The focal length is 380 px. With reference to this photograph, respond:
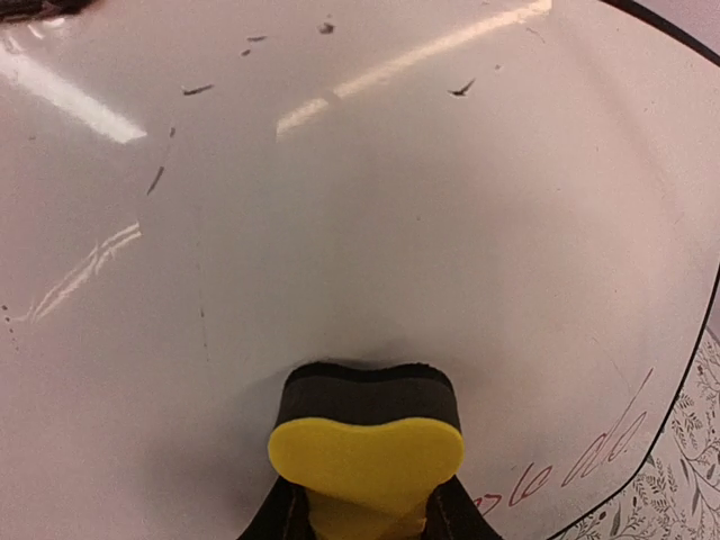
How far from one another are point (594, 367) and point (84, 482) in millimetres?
173

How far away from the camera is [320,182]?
0.07 m

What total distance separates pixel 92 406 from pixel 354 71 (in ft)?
0.30

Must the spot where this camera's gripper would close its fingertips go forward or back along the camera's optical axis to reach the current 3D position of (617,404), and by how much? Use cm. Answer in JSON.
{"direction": "forward", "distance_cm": 5.2}

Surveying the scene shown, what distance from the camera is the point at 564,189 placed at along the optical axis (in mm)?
95

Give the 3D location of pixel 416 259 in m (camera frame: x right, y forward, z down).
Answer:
(0.012, 0.087, -0.002)

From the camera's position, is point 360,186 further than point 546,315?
No

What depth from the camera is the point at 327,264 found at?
0.262ft

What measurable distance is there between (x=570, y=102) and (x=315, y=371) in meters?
0.10

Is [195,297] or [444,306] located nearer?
[195,297]

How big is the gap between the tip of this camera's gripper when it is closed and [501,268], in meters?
0.06

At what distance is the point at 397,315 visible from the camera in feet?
0.29

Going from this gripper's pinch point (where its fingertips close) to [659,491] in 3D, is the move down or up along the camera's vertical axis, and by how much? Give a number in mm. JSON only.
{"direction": "down", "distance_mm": 177}

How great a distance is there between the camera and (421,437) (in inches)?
2.60

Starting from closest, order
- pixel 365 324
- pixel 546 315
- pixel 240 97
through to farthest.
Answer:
pixel 240 97 < pixel 365 324 < pixel 546 315

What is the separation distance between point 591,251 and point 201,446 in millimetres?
123

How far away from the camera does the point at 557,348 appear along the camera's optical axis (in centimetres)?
11.2

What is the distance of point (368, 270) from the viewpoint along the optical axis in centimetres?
8.3

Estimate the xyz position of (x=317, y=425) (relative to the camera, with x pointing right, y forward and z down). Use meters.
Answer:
(-0.008, 0.066, 0.029)

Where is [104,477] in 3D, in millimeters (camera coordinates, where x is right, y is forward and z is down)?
(-68, 75, 55)

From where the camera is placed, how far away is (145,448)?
0.08m

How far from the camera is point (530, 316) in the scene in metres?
0.10

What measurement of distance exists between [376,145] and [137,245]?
5.1 cm

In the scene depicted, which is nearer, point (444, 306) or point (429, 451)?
point (429, 451)

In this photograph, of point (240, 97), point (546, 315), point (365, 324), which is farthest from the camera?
point (546, 315)

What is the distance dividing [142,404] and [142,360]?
11 mm

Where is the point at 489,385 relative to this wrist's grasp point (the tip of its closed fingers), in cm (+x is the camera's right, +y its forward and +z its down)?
(3.6, 1.2, -1.8)
